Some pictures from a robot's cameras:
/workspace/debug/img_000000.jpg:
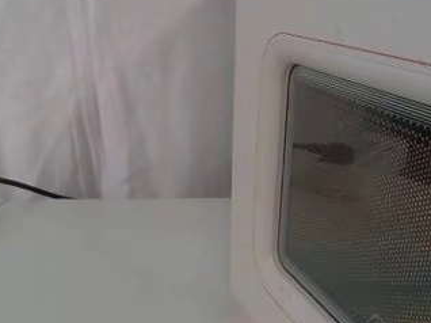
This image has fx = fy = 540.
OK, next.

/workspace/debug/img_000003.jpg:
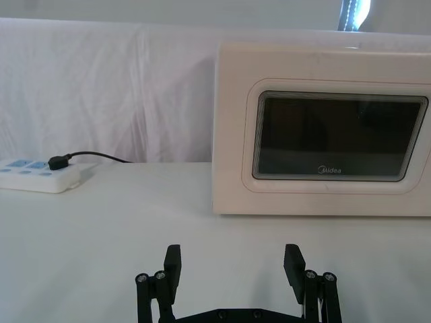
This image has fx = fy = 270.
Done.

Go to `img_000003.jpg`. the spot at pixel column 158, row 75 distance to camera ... 62 centimetres.
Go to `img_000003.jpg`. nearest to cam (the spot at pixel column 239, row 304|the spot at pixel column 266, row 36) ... The spot at pixel column 239, row 304.
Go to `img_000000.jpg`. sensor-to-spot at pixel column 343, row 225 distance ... 27 centimetres.
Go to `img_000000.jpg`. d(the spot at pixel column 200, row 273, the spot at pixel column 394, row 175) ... 26 centimetres.
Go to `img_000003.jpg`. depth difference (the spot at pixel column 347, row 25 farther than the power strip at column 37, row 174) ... 36 centimetres.
